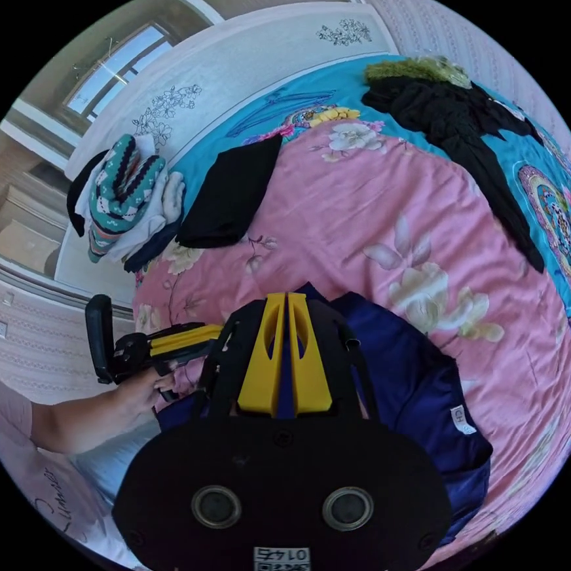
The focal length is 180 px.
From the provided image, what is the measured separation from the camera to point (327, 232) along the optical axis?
26.8cm

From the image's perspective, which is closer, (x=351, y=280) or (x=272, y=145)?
(x=351, y=280)

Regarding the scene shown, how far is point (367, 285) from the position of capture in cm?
22.1

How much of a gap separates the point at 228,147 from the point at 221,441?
771mm

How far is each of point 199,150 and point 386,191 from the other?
783 mm

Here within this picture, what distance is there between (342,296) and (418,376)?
0.14 meters

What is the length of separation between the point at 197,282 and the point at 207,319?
9.3 cm

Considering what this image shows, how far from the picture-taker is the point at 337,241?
25.7 centimetres

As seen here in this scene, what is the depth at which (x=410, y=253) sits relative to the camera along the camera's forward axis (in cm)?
20.7

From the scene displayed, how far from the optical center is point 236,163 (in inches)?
16.38

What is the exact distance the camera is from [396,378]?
17.2 cm

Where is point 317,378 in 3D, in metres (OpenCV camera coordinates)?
(0.012, 0.036, 0.065)

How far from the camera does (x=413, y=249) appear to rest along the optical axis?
0.679 feet

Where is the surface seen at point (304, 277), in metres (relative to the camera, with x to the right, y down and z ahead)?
(0.028, -0.011, 0.262)

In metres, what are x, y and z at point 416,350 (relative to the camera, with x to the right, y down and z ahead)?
(0.152, 0.074, 0.173)

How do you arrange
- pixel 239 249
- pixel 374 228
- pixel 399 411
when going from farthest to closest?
pixel 239 249
pixel 374 228
pixel 399 411

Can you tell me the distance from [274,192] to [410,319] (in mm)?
323

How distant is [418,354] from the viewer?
169 mm

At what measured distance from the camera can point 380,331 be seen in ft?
0.65

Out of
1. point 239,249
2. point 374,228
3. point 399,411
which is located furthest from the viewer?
point 239,249

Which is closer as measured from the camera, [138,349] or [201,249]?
[138,349]

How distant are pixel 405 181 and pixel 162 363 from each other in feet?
1.44

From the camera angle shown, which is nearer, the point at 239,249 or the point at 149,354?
the point at 149,354
